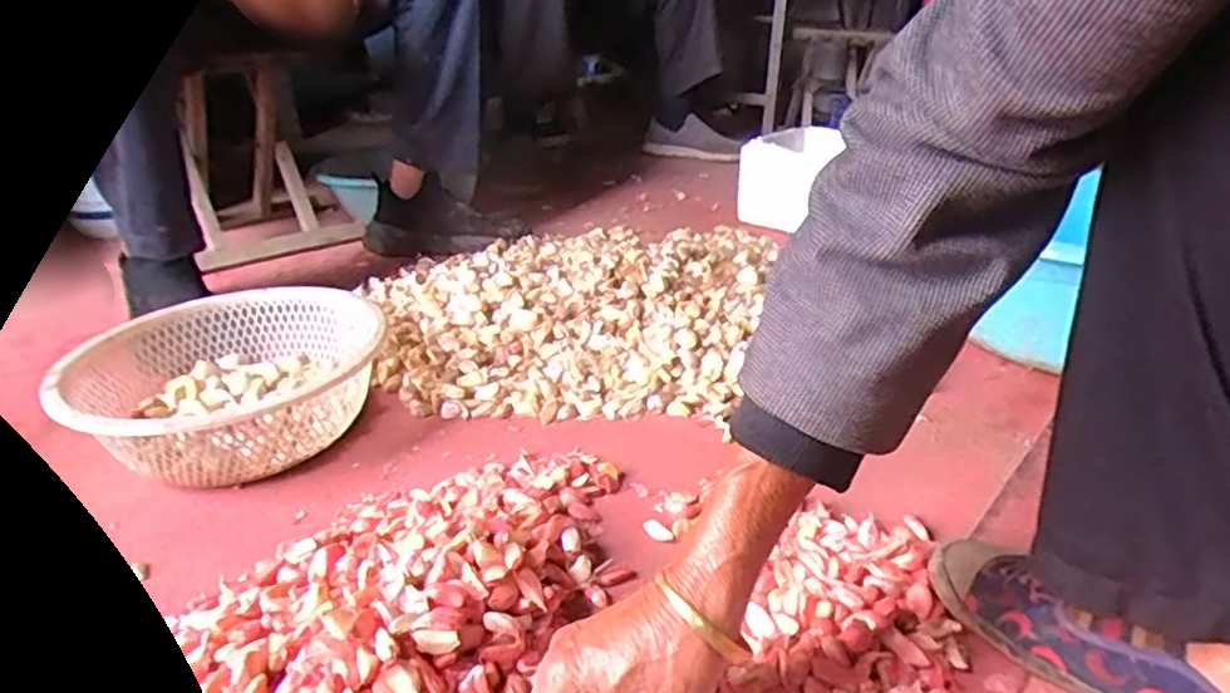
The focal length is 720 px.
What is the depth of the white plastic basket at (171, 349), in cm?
72.4
